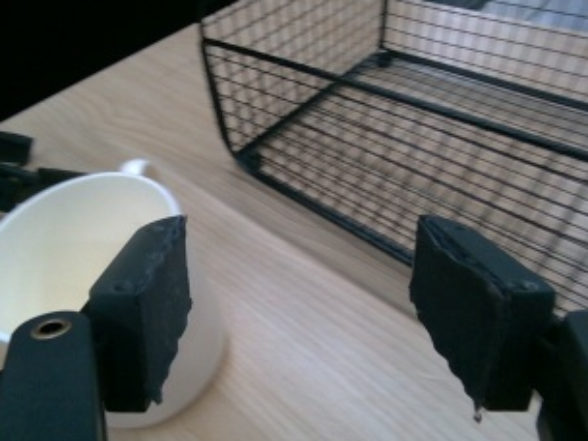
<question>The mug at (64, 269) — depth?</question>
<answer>19.1cm.</answer>
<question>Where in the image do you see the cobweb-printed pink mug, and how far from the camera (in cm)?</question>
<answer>Not visible.</answer>
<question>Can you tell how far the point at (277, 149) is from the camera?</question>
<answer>31.9cm.</answer>
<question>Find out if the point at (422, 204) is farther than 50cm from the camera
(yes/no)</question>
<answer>No.</answer>
